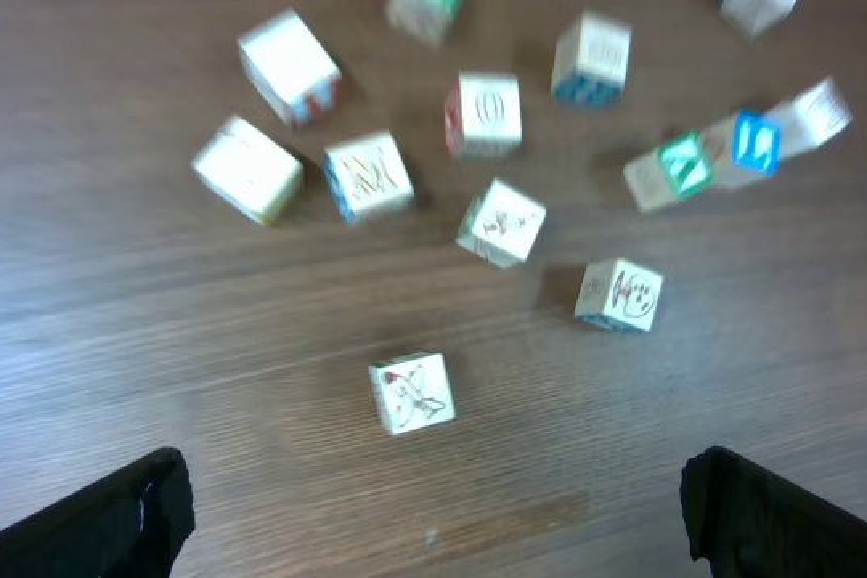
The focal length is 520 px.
To reach the pale wooden letter cube at column 410, row 378, the blue-marked cube at column 593, row 50 would have to move horizontally in the image, toward the left.
The vertical direction in the picture that takes the blue-marked cube at column 593, row 50 to the pale wooden letter cube at column 410, row 378 is down.
